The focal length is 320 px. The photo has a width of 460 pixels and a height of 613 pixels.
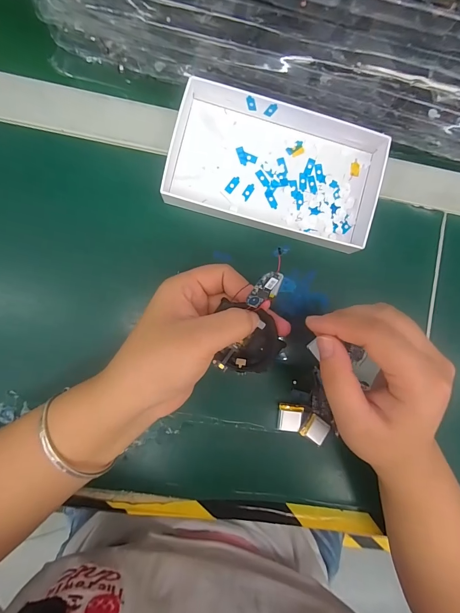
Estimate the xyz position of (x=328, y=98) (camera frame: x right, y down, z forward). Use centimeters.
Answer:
(8.3, -17.4, 26.8)

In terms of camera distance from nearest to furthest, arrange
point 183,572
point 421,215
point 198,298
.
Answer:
point 198,298, point 183,572, point 421,215

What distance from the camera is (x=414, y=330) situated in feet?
0.612

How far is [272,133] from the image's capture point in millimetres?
285

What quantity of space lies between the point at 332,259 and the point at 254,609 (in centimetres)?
28.2

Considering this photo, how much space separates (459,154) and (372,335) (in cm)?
23.2

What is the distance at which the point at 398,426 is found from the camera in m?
0.178

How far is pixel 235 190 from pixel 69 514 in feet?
1.581

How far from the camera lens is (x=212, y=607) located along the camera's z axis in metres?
0.233

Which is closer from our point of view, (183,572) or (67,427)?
(67,427)

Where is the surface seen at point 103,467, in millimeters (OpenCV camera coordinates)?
(-86, 109, 217)

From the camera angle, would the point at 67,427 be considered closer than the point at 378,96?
Yes

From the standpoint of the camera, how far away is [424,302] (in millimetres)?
297

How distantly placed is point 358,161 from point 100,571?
39.0 centimetres

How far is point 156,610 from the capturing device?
0.722 ft

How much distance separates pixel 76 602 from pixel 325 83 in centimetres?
40.4

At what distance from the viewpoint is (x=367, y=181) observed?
293mm

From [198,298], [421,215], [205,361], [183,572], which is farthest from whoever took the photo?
[421,215]

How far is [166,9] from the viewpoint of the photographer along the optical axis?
225 millimetres

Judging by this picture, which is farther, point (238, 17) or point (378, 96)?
point (378, 96)

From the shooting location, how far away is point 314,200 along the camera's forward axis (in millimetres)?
288

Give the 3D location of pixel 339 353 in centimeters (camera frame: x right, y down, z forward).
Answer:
(6.5, 2.8, 18.9)

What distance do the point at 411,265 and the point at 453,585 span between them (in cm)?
24.5
